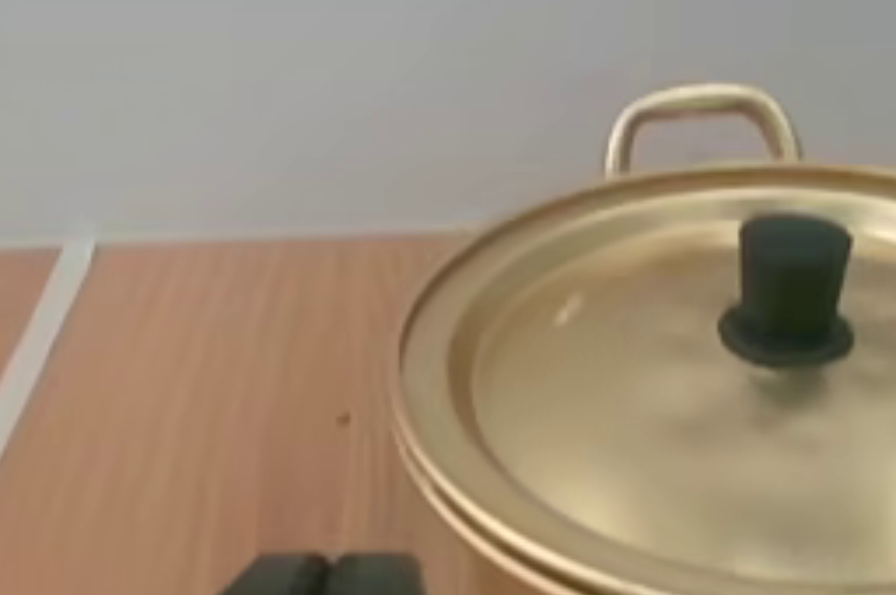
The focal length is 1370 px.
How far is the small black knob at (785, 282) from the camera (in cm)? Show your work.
Physical span ≈ 3.1 cm
Opposite edges: (785, 211), (785, 365)
Apparent span = 365 - 211 = 154 px
Depth = focal length * physical span / apparent span = 1370 * 3.1 / 154 = 27.6 cm
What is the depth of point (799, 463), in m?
0.252
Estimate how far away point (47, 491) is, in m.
0.373
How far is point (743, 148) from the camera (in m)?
0.486
